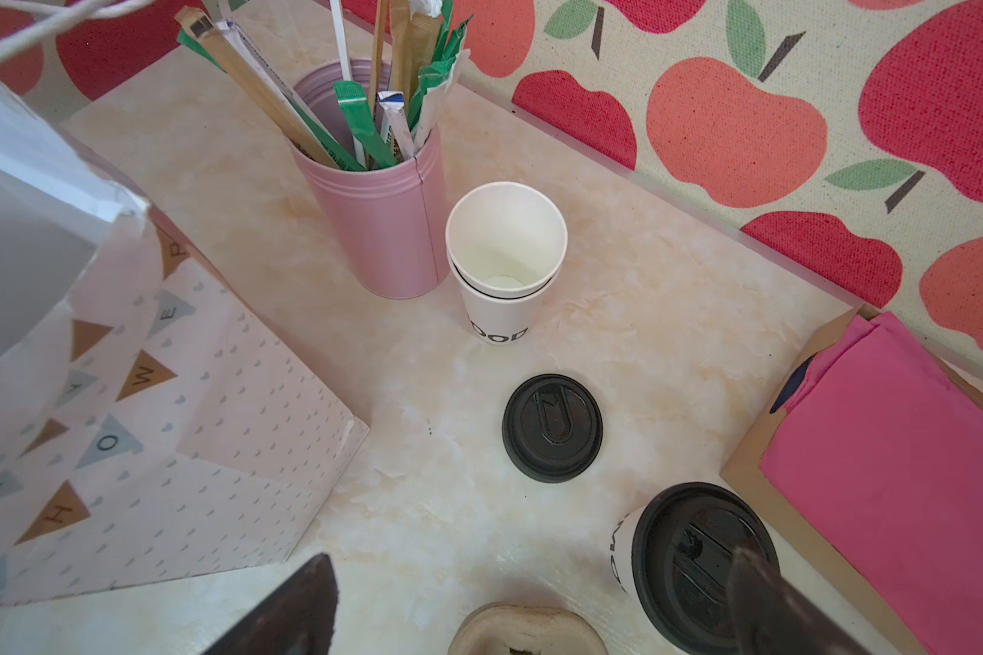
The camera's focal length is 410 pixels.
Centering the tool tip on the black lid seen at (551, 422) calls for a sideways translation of 0.02 meters right.
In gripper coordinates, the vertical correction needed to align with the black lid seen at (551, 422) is 0.13 meters down.
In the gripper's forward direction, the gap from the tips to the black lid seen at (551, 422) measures 0.22 meters.
